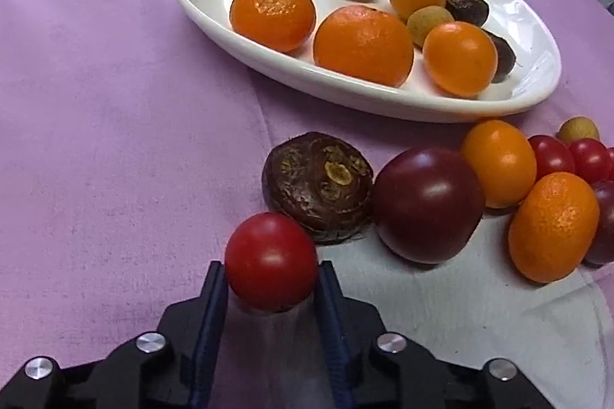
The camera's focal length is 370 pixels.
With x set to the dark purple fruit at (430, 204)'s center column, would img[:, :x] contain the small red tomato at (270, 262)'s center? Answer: yes
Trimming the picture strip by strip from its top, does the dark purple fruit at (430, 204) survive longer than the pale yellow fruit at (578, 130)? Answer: yes
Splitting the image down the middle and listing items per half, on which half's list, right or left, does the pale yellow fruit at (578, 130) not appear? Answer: left
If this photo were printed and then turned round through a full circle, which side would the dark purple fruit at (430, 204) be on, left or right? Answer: right
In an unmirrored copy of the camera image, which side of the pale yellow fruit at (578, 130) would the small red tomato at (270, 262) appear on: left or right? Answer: left
